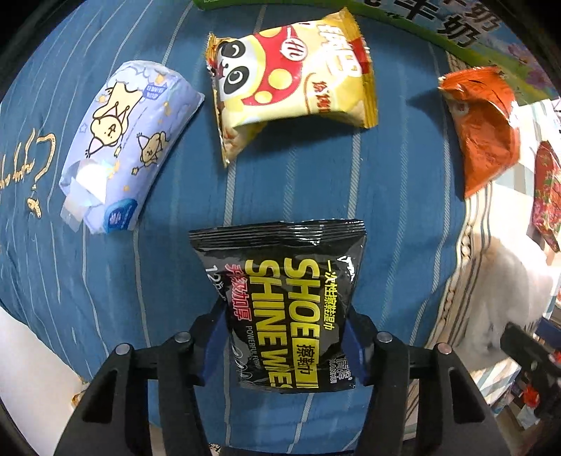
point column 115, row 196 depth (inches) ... 3
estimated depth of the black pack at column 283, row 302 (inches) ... 3
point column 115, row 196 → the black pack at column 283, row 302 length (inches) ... 4
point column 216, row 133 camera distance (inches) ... 4
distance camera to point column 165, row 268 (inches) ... 4
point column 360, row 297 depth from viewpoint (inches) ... 4
